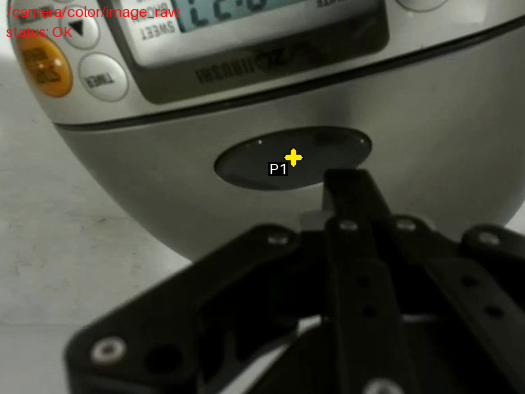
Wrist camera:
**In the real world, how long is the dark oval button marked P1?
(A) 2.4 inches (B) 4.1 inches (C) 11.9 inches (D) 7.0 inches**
A

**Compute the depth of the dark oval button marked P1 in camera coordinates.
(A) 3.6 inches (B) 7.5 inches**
B

